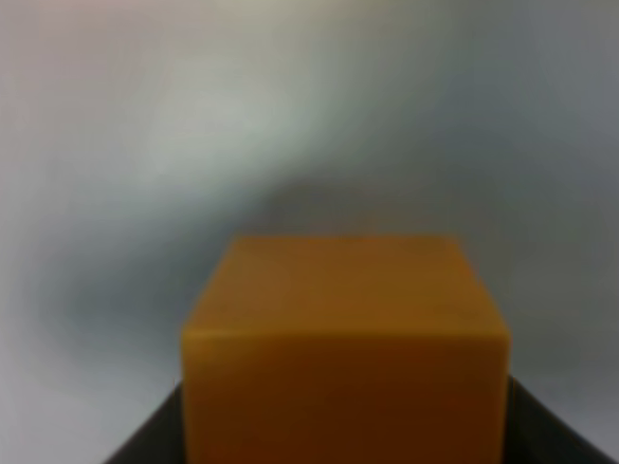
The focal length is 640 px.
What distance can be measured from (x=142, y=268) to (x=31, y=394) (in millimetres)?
39

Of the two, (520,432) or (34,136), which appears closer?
(520,432)

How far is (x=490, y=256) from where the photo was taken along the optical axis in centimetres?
12.7

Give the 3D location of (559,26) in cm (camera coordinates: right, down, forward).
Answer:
(4.5, -3.7, 11.6)

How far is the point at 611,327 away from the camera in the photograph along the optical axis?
0.423 feet

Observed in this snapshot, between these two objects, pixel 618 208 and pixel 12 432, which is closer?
pixel 618 208

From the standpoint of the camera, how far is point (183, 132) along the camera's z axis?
0.125 m

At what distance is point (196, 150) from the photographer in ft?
0.413

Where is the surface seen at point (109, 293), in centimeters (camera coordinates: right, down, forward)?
(-4.1, 1.3, 13.4)

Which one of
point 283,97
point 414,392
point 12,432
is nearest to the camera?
point 414,392

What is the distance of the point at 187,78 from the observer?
0.123 metres

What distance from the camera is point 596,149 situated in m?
0.121

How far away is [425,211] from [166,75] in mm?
56

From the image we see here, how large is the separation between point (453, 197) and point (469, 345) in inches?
1.70

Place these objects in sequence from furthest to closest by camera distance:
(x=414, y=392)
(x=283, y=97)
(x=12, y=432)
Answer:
(x=12, y=432), (x=283, y=97), (x=414, y=392)

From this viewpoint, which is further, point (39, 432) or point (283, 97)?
point (39, 432)

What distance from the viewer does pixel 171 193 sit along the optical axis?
12.8cm

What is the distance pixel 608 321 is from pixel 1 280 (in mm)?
123

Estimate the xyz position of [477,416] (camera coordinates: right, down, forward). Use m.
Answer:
(0.024, 0.026, 0.091)

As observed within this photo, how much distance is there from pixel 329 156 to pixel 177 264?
38 mm

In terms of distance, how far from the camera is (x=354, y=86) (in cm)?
12.1

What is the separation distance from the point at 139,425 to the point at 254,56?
0.068 meters

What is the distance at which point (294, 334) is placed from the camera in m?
0.088
